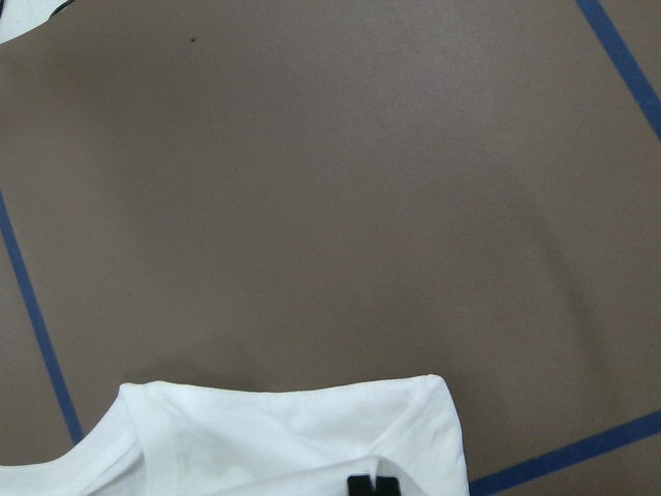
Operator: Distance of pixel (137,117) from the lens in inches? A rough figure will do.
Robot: roughly 13 in
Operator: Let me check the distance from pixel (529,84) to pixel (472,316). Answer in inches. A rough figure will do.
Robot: roughly 5 in
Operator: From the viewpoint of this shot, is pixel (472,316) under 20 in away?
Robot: yes
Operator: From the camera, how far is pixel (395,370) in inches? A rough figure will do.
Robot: roughly 11 in
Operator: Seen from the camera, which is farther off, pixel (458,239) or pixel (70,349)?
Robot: pixel (70,349)
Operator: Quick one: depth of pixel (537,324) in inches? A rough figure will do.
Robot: roughly 10 in
